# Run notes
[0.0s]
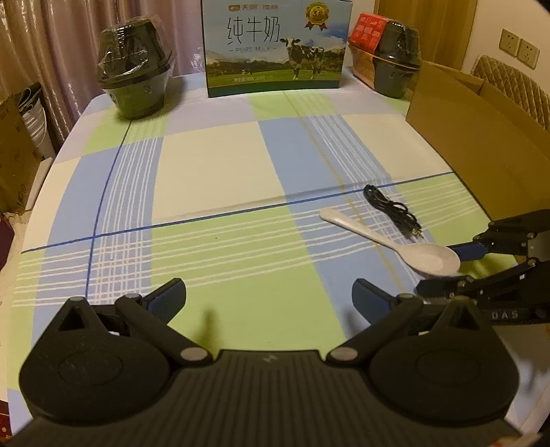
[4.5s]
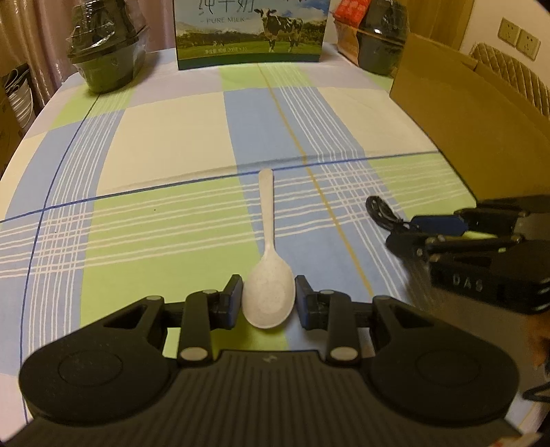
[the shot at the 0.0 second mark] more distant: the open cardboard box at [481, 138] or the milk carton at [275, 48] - The milk carton
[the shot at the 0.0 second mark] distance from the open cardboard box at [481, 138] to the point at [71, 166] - 575mm
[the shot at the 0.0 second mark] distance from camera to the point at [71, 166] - 287mm
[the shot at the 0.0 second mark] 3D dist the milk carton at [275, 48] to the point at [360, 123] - 192mm
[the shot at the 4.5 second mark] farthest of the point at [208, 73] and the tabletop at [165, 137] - The point at [208, 73]
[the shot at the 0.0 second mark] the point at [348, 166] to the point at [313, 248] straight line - 133mm
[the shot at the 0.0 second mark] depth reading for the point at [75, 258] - 207mm
